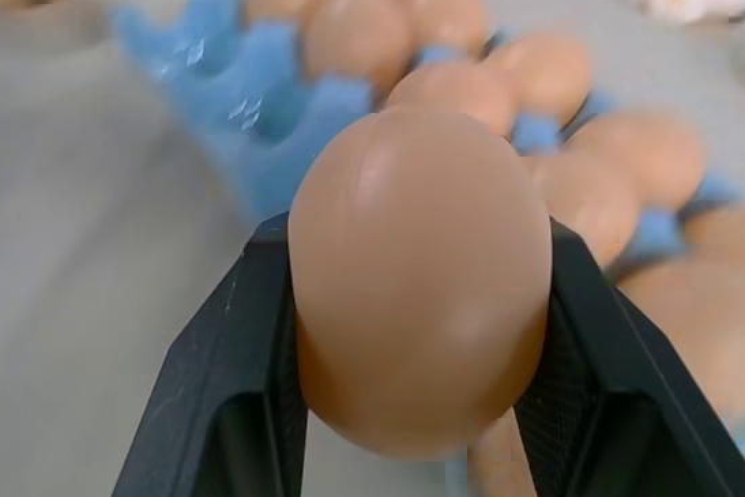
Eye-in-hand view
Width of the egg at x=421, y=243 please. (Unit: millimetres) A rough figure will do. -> about 32 millimeters
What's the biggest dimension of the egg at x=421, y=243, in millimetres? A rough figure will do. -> about 46 millimeters
